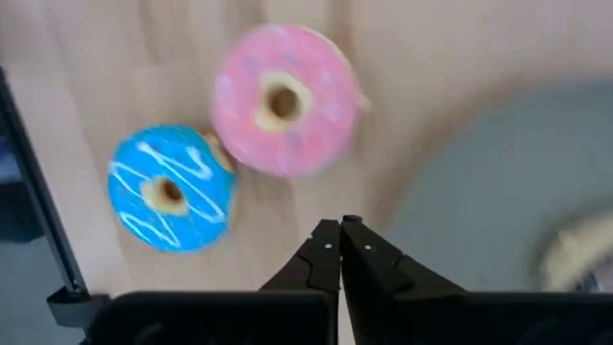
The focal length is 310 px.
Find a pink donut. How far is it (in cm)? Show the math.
Location: (283, 62)
Edges: (260, 169), (311, 30)
Size in the image = sqrt((311 - 260)^2 + (169 - 30)^2) = 148 px
True size ≈ 8.2 cm
Distance from the camera = focal length * true size / size in the image = 310 * 8.2 / 148 = 17.2 cm
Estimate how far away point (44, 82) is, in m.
0.210
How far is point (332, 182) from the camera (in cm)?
20.5
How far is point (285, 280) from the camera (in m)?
0.062
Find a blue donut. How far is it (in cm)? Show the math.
Location: (165, 153)
Edges: (127, 139), (214, 240)
Size in the image = sqrt((214 - 127)^2 + (240 - 139)^2) = 133 px
True size ≈ 8.3 cm
Distance from the camera = focal length * true size / size in the image = 310 * 8.3 / 133 = 19.3 cm
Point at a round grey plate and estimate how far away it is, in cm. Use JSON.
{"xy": [518, 176], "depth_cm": 18.5}
